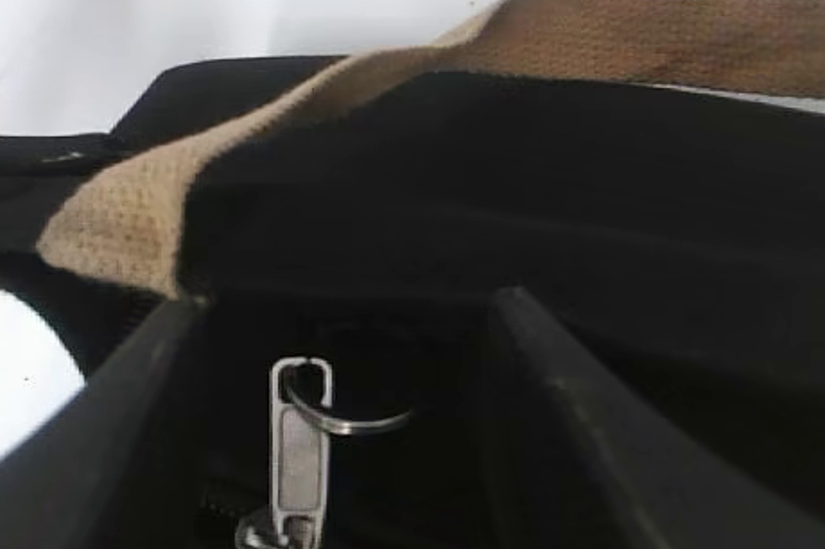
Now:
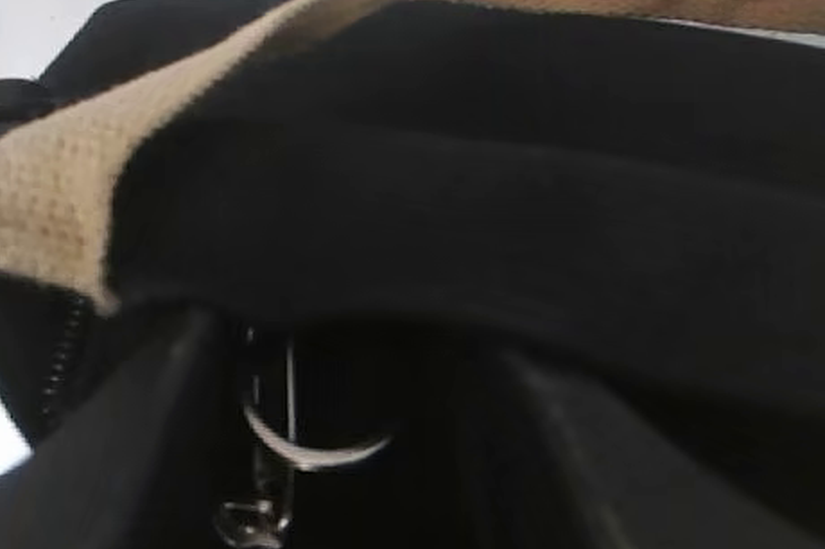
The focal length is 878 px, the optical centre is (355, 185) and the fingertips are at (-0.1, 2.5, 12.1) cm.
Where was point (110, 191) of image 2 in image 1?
[183, 196]
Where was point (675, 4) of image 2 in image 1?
[669, 71]
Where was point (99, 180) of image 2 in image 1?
[175, 189]
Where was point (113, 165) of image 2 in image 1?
[187, 177]
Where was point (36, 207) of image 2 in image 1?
[122, 220]
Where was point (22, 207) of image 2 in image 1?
[111, 220]
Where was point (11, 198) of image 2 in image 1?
[102, 214]
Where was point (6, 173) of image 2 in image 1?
[99, 196]
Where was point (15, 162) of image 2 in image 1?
[106, 187]
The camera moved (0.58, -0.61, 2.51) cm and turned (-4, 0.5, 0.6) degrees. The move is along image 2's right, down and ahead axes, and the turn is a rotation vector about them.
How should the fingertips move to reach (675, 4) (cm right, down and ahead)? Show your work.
Same point in image 1: (669, 71)
Lens distortion: small, but there's too little parallax to triangulate reliably
Depth ≈ 21.4 cm
Right of the camera = (x − centre x) × depth / focal length = (675 − 355) × 21.4 / 878 = 7.8 cm
Down from the camera = (y − centre y) × depth / focal length = (4 − 185) × 21.4 / 878 = -4.4 cm
From the fingertips = (right, down, depth) − fingertips = (7.8, -4.4, 21.4) − (-0.1, 2.5, 12.1) = (7.9, -6.9, 9.3) cm
Would closing now pinch that exact spot? no
